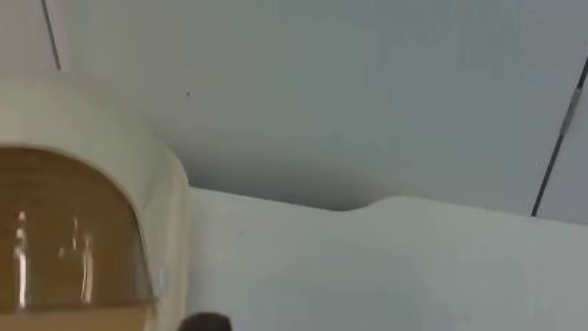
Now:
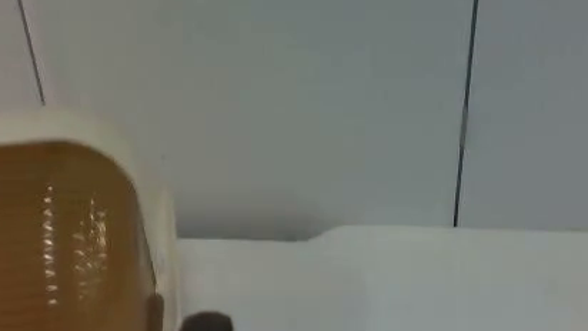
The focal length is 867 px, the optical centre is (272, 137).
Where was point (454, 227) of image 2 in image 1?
[534, 216]
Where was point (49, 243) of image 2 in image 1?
[11, 268]
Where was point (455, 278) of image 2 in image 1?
[525, 288]
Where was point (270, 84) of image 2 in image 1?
[331, 29]
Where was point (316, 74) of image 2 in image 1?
[392, 25]
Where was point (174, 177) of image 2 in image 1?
[202, 114]
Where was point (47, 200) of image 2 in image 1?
[13, 213]
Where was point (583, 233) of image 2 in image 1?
out of view
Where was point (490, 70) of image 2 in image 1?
out of view
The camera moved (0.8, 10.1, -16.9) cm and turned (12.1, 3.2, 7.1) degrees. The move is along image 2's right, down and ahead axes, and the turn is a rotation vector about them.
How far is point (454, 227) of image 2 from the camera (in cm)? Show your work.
Same point in image 1: (534, 216)
Lens distortion: small
Corrected for the turn = (534, 216) rotated by (-12.1, -3.2, -7.1) degrees = (510, 372)
Shift in y = 372 − 227 = 145 px
Pixels from centre = 372 − 137 = 235 px
Depth = (focal length × move down − pixels from centre × move ahead) ÷ shift = (867 × 10.1 − 235 × (-16.9)) ÷ 145 = (8756.7 − (-3971.5)) ÷ 145 = 12728.2 ÷ 145 = 87.8 cm
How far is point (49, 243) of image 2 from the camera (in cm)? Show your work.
Same point in image 1: (11, 268)
Lens distortion: small
Corrected for the turn = (11, 268) rotated by (-12.1, -3.2, -7.1) degrees = (-29, 507)
Shift in y = 507 − 243 = 264 px
Pixels from centre = 507 − 137 = 370 px
Depth = (focal length × move down − pixels from centre × move ahead) ÷ shift = (867 × 10.1 − 370 × (-16.9)) ÷ 264 = (8756.7 − (-6253)) ÷ 264 = 15009.7 ÷ 264 = 56.9 cm
